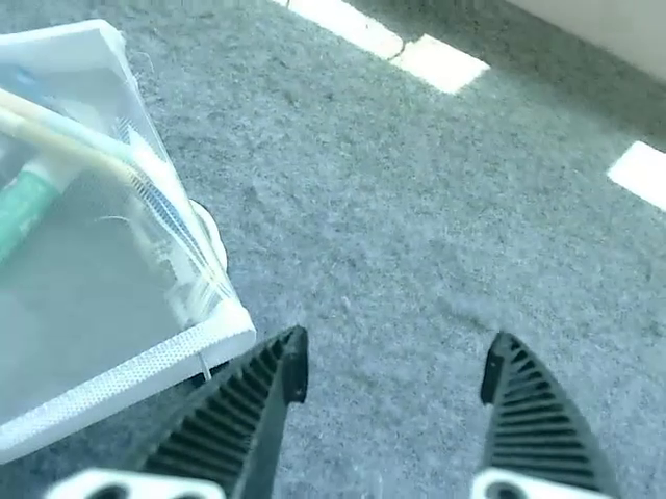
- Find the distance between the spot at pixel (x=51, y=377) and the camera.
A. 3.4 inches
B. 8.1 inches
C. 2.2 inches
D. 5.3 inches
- B
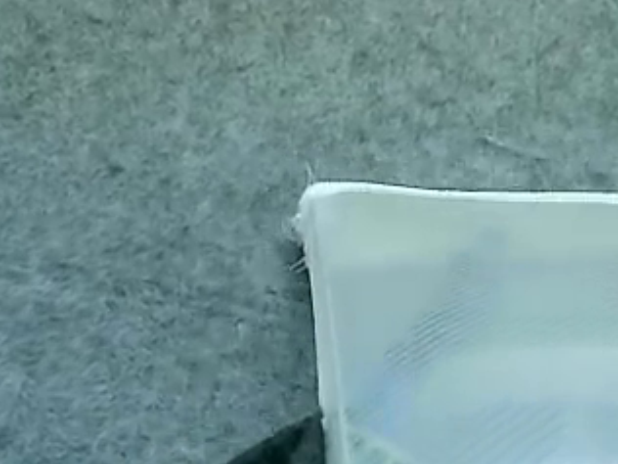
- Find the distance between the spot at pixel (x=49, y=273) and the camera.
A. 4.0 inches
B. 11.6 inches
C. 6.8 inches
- B
